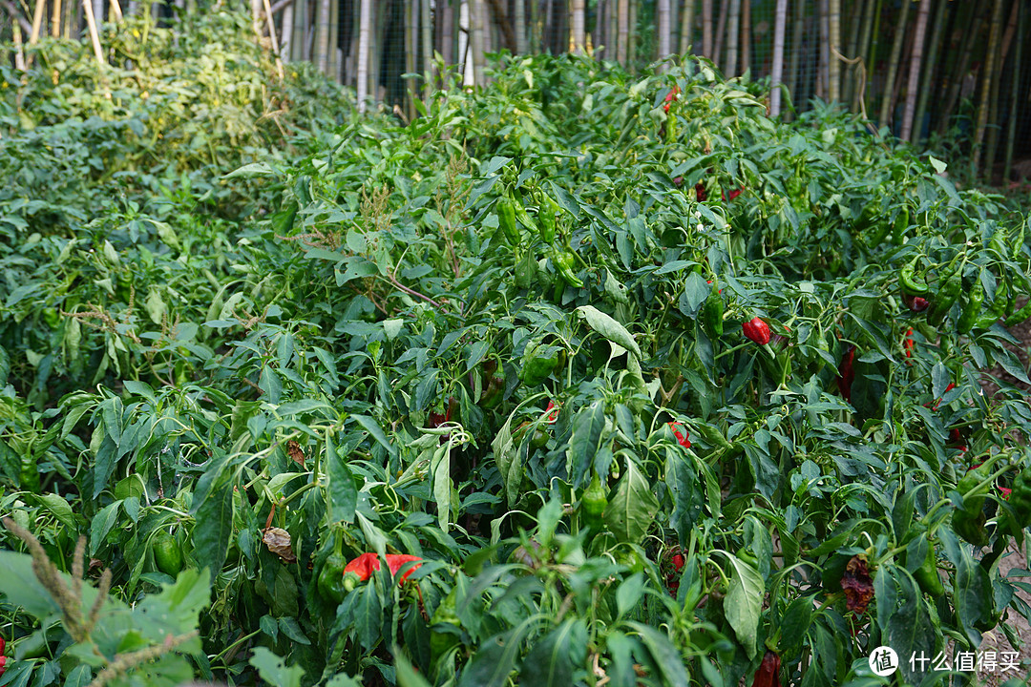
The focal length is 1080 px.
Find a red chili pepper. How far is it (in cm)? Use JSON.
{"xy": [373, 565], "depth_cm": 129.6}
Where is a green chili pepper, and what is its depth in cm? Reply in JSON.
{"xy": [333, 573], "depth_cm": 130.1}
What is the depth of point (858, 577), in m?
1.407
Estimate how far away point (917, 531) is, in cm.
138.4
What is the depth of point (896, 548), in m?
1.392
